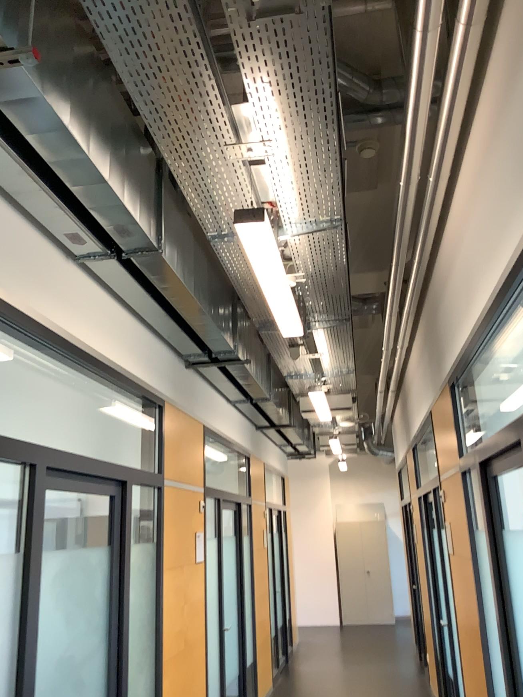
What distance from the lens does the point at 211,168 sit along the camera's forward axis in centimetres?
266

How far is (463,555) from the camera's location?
398cm

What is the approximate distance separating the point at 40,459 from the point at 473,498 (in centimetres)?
259

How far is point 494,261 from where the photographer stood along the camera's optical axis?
243cm

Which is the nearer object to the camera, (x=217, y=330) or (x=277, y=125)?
(x=277, y=125)

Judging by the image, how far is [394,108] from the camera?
3.43m

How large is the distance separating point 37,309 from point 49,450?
1.86 feet

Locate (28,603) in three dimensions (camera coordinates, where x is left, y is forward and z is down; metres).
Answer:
(0.85, 2.34, 0.93)

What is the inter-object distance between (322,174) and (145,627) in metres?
2.46

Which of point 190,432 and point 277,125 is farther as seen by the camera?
point 190,432

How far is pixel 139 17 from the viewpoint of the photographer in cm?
186

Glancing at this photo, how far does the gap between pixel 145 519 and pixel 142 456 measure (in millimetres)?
656

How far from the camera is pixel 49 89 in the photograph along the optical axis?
6.03 ft

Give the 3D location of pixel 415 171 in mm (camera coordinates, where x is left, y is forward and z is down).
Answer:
(-720, 2961, -826)

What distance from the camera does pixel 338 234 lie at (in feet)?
11.1

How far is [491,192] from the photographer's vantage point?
232 centimetres

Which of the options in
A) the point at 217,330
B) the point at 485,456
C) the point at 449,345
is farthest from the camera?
the point at 217,330

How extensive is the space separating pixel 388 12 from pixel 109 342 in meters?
2.03

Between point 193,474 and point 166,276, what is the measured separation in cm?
184

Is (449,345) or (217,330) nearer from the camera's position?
(449,345)

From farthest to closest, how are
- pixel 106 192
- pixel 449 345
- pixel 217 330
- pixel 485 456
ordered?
pixel 217 330, pixel 449 345, pixel 485 456, pixel 106 192

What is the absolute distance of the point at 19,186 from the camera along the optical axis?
243 cm

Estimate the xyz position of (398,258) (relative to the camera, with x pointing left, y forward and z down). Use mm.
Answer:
(-947, 4420, -626)
